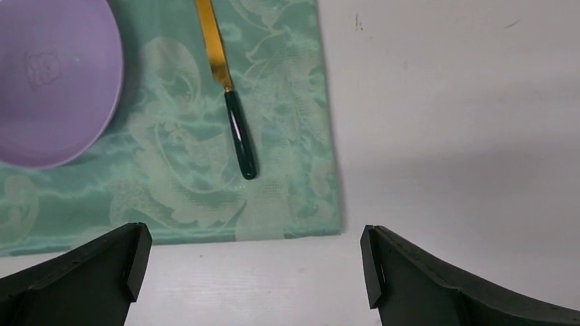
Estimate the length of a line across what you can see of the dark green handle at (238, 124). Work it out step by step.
Physical span ≈ 8.0 cm
Endpoints: (231, 91), (250, 178)
Span in the image = √((250 - 231)² + (178 - 91)²) = 89 px
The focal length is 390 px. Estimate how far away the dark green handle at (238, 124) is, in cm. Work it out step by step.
Distance from the camera = focal length · physical span / span in the image = 390 · 8.0 / 89 = 35.1 cm
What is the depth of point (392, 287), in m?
0.120
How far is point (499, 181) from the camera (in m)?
0.331
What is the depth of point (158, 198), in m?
0.382
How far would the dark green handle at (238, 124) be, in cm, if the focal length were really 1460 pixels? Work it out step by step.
Distance from the camera = focal length · physical span / span in the image = 1460 · 8.0 / 89 = 131.2 cm
